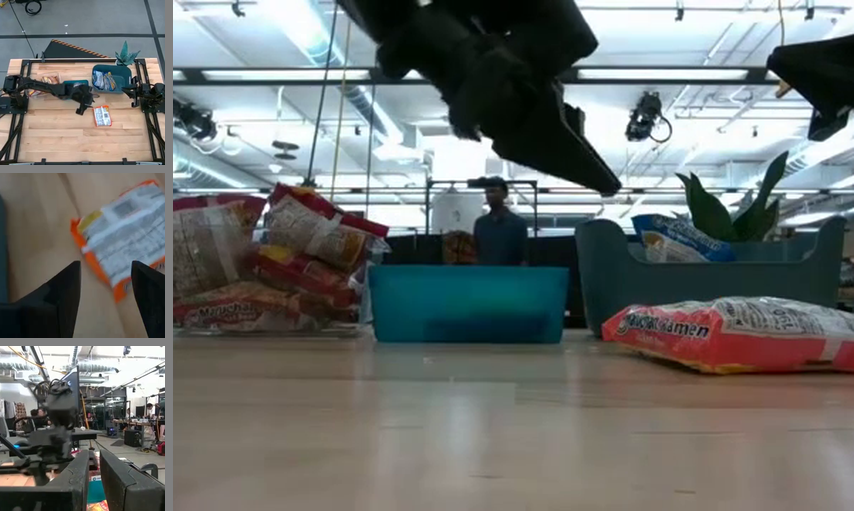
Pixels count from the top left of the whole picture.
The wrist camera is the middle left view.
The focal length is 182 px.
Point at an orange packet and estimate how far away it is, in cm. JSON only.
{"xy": [142, 232], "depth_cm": 20.3}
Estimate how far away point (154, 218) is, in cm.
20.8
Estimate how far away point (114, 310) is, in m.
0.20
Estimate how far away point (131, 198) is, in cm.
22.7
